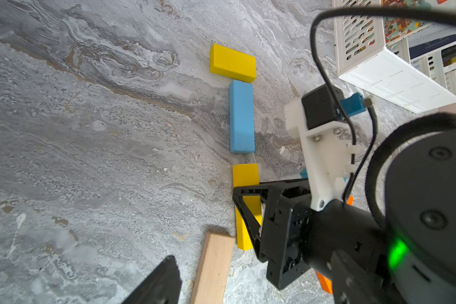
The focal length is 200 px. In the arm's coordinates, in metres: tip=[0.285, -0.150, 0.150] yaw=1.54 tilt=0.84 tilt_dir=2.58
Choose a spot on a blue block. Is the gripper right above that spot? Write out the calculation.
Blue block: at (241, 118)
Spot straight below the gripper: (192, 226)
Error right in the picture ≈ 0.048 m
Error up in the picture ≈ 0.118 m
Picture right, in the arm's axes = (cos(yaw), sin(yaw)) = (cos(1.54), sin(1.54)) = (0.031, 1.000)
Picture up, in the arm's axes = (-sin(yaw), cos(yaw)) = (-1.000, 0.031)
Move = error right * picture right + error up * picture up = 0.048 * (0.031, 1.000) + 0.118 * (-1.000, 0.031) = (-0.117, 0.052) m
Goal = tip + move = (0.285, -0.150) + (-0.117, 0.052) = (0.168, -0.098) m
Length of the move = sqrt((-0.117)^2 + 0.052^2) = 0.128 m
Lined up (within 0.02 m)? 0.128 >= 0.02, so no
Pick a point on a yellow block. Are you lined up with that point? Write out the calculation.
Yellow block: at (232, 64)
Spot straight below the gripper: (192, 226)
Error right in the picture ≈ 0.033 m
Error up in the picture ≈ 0.182 m
Picture right, in the arm's axes = (cos(yaw), sin(yaw)) = (cos(1.54), sin(1.54)) = (0.031, 1.000)
Picture up, in the arm's axes = (-sin(yaw), cos(yaw)) = (-1.000, 0.031)
Move = error right * picture right + error up * picture up = 0.033 * (0.031, 1.000) + 0.182 * (-1.000, 0.031) = (-0.181, 0.039) m
Goal = tip + move = (0.285, -0.150) + (-0.181, 0.039) = (0.104, -0.111) m
Length of the move = sqrt((-0.181)^2 + 0.039^2) = 0.185 m
Lined up (within 0.02 m)? 0.185 >= 0.02, so no
